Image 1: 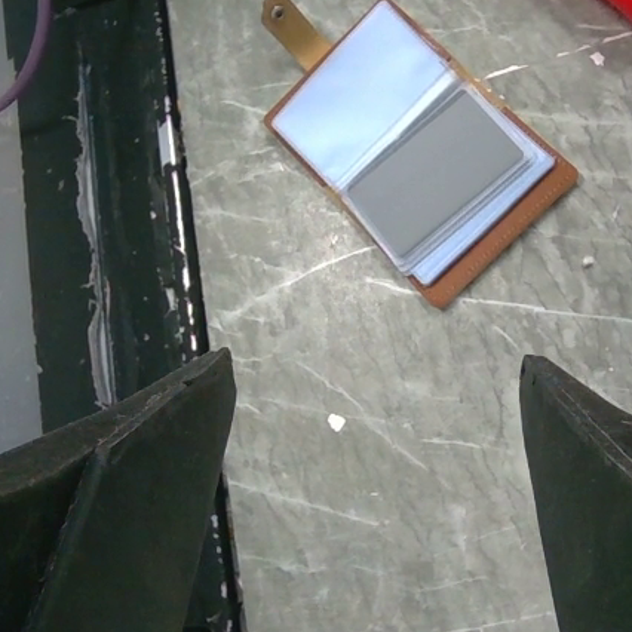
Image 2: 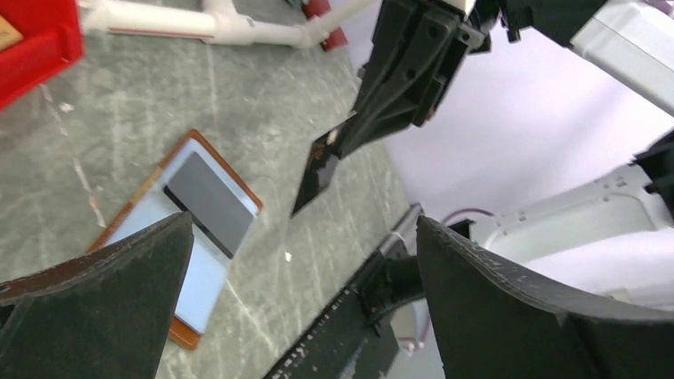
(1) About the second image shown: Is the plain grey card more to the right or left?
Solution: Left
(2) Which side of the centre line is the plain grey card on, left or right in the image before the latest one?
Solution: Right
